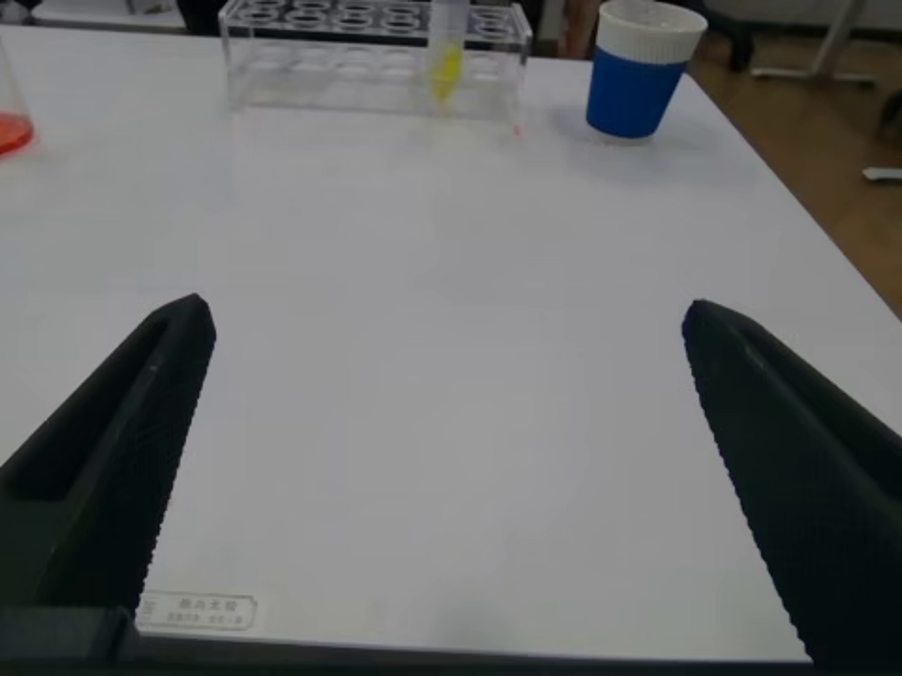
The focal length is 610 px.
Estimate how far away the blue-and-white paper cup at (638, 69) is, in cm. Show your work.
Real span: about 6.3 cm
Endpoints: (594, 64), (680, 75)
Apparent span = sqrt((680 - 594)^2 + (75 - 64)^2) = 87 px
Distance from the camera = focal length * real span / apparent span = 610 * 6.3 / 87 = 44.2 cm
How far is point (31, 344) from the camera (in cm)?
29.8
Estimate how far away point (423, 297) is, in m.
0.34
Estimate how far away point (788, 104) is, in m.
2.50
